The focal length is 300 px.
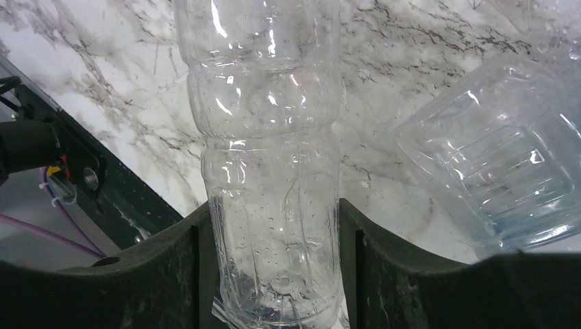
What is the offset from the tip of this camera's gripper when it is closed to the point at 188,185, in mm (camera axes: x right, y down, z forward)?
(-100, 1, 153)

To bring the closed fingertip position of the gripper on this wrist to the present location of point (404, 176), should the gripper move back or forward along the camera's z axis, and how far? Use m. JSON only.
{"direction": "forward", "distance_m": 0.045}

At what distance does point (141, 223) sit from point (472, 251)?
346 mm

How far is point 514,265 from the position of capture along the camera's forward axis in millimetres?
36

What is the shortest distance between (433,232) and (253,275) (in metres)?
0.132

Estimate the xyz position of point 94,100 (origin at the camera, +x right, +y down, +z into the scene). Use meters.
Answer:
(-0.231, -0.077, 0.343)

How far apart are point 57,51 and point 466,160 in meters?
0.446

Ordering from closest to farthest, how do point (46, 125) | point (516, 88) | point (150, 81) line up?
point (516, 88) → point (150, 81) → point (46, 125)

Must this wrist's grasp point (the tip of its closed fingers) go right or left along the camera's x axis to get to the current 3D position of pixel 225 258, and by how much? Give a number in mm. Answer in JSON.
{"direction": "left", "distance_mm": 21}

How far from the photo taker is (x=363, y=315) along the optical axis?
0.093 meters

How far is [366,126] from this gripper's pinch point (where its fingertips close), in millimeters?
87

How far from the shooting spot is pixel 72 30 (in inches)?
12.93

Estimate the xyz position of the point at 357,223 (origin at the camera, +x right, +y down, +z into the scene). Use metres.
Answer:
(0.023, 0.020, 0.106)

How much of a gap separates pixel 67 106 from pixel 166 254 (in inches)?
15.88

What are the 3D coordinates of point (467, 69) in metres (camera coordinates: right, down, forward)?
(0.097, -0.054, 0.163)

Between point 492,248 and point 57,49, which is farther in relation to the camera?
point 57,49

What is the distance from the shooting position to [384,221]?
209 mm

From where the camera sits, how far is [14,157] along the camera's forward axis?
342 millimetres

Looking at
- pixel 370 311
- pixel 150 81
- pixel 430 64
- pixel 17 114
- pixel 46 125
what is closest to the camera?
pixel 370 311

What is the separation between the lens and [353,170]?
21.1cm

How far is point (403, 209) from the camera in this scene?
0.658 feet

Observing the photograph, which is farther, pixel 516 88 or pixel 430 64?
pixel 430 64

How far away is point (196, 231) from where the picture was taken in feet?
0.327

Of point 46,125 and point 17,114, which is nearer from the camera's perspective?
point 46,125

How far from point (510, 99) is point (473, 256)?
11.7 cm

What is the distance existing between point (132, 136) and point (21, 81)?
24.3 cm

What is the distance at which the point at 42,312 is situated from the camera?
1.65 inches
